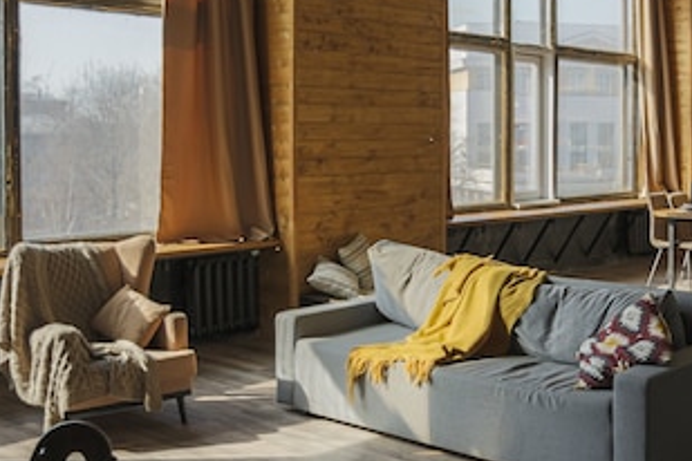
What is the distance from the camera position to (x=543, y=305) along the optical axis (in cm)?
537

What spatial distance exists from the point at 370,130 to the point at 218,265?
5.29 feet

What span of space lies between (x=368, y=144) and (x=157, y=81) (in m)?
1.66

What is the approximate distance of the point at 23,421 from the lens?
20.1 ft

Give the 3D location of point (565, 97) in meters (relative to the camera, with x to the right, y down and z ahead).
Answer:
(2.38, -1.45, 12.12)

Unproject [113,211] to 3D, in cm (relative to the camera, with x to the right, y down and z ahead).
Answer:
(-161, -13, 809)

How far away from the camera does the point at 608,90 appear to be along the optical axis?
1277 cm

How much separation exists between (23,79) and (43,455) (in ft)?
14.4

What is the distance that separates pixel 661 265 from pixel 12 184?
7.22m

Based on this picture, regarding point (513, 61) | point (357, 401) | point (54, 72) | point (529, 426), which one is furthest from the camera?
point (513, 61)

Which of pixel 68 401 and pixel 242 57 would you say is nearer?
pixel 68 401

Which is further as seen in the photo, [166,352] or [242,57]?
[242,57]

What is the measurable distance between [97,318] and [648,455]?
3.21m

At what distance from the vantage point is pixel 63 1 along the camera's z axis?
772 cm

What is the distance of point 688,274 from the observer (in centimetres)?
1123

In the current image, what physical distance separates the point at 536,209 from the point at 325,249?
3.55m

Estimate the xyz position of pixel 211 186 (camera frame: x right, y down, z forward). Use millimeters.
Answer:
(-962, -311, 8337)

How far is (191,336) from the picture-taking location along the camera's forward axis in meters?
8.19

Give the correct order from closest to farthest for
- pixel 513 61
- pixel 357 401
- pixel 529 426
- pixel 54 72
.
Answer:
pixel 529 426
pixel 357 401
pixel 54 72
pixel 513 61

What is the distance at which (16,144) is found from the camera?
24.5ft

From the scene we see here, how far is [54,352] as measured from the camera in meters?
5.60

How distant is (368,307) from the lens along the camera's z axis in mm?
6345

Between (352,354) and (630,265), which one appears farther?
(630,265)
